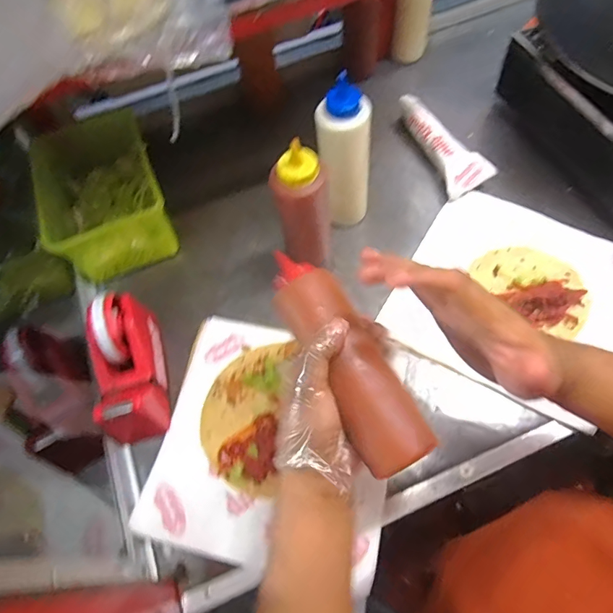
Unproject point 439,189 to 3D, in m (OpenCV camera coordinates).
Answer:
(0.195, -0.171, 0.657)

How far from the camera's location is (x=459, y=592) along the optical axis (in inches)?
15.16

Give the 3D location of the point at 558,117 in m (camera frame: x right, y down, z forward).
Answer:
(0.352, -0.264, 0.627)

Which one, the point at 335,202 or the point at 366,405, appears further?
the point at 335,202

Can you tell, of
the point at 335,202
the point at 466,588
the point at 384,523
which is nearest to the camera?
the point at 466,588

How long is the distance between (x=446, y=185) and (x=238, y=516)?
1.659 feet

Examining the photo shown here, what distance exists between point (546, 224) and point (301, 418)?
18.55 inches

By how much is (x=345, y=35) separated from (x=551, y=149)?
384 mm

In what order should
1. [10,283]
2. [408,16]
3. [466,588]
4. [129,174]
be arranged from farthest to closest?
[10,283] → [408,16] → [129,174] → [466,588]

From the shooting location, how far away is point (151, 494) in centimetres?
48.6

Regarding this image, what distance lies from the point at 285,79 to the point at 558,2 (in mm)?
419

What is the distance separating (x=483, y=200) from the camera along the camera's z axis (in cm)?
64.2

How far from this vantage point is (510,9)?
2.460 ft

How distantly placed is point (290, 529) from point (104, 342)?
290 mm

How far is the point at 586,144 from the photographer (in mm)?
618

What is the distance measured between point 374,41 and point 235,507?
2.485 feet

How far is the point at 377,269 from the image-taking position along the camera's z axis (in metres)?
0.322

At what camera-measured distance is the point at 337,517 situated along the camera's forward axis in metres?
0.350

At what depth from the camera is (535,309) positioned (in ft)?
1.788

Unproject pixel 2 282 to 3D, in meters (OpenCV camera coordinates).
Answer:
(-1.153, -0.092, 1.703)

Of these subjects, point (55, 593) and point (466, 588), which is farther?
point (466, 588)

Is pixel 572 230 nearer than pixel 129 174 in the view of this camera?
Yes

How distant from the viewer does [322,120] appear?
0.500m
